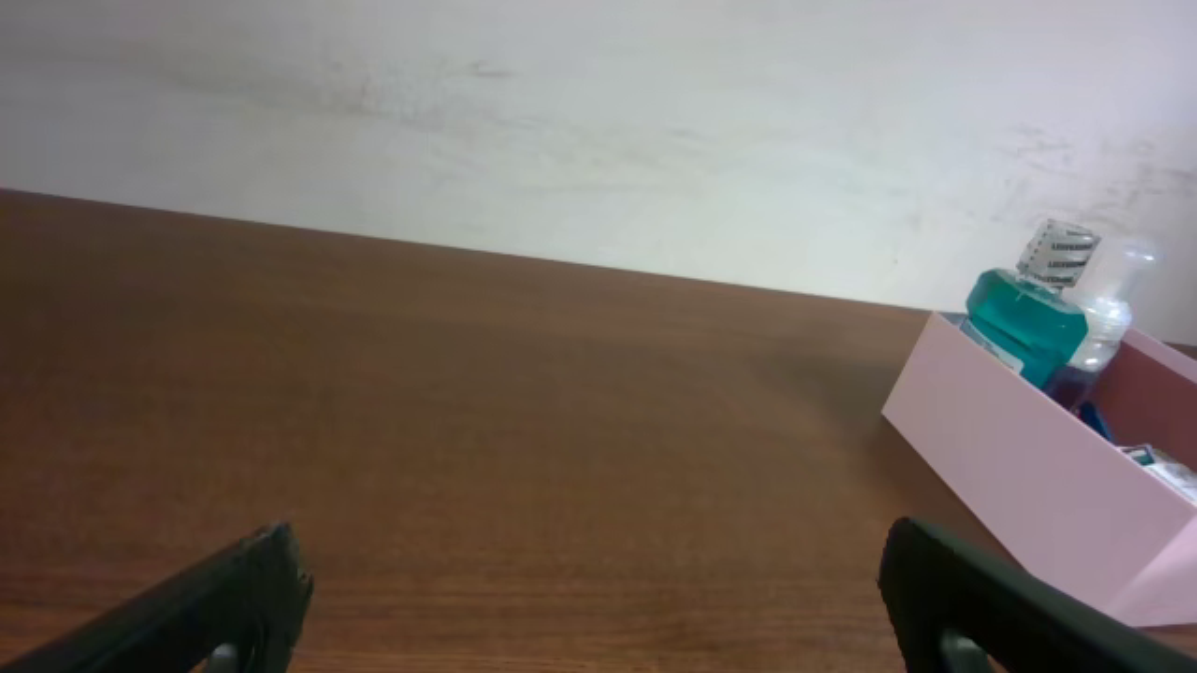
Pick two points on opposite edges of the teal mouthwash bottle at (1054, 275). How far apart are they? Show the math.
Physical size ≈ 8.9 cm
Edge pixels: (997, 356), (1087, 230)
Size in the image = √((1087 - 997)² + (356 - 230)²) = 155 px
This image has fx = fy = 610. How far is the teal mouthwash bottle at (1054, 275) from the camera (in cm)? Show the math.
Distance = focal length × physical size / size in the image = 610 × 8.9 / 155 = 35.0 cm
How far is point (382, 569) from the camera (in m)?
0.282
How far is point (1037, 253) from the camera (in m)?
0.376
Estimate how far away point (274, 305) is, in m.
0.465
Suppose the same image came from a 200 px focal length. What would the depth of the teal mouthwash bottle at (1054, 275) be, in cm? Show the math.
Distance = focal length × physical size / size in the image = 200 × 8.9 / 155 = 11.5 cm
